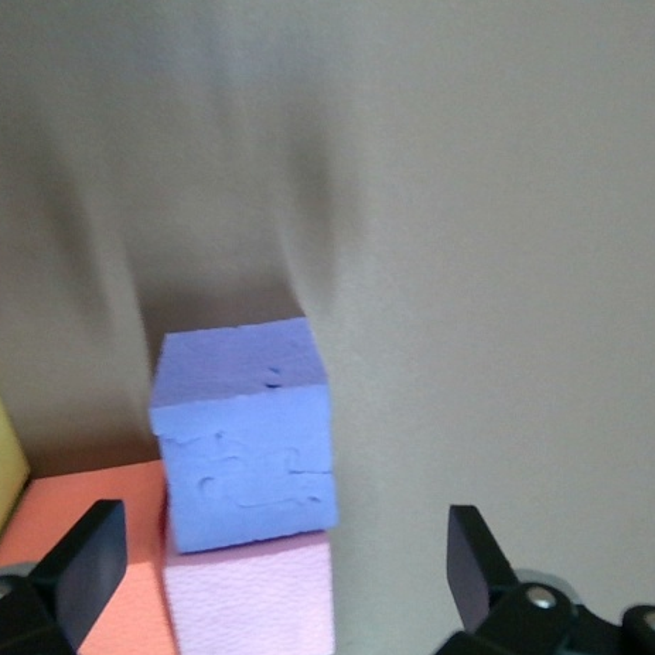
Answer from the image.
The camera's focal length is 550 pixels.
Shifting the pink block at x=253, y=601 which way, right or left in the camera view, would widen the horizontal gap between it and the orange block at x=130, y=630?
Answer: right
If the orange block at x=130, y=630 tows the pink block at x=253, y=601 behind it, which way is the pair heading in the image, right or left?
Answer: left
